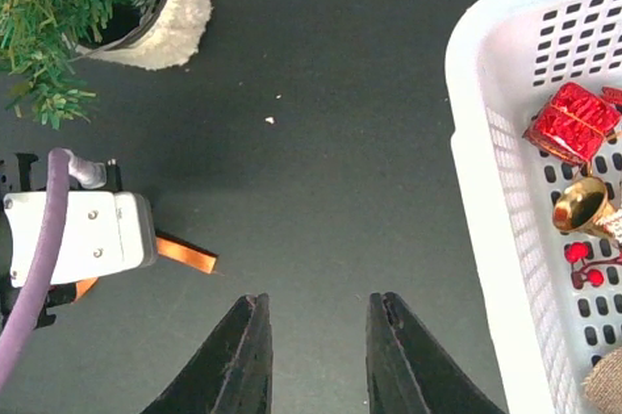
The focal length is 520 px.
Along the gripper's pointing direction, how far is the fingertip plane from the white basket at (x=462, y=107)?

That'd be 5.8 inches.

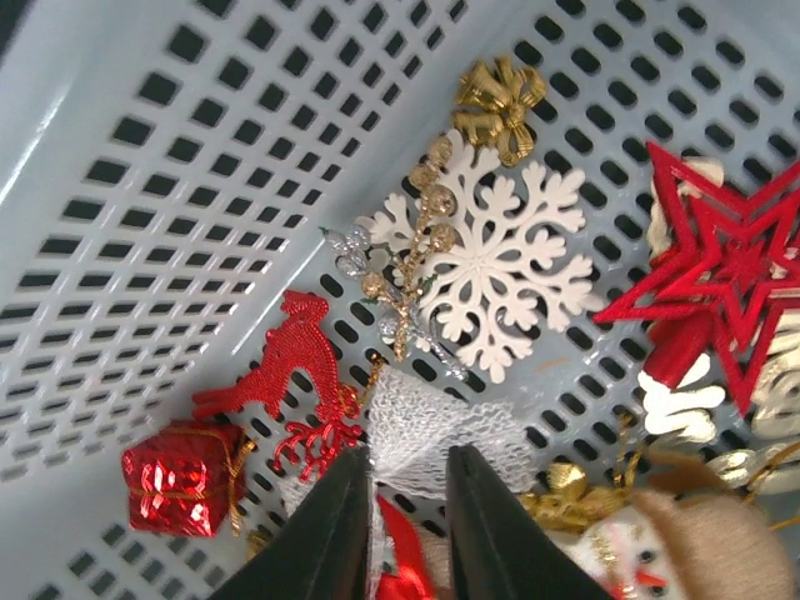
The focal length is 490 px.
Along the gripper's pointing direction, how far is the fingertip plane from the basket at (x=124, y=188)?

That'd be 1.3 inches.

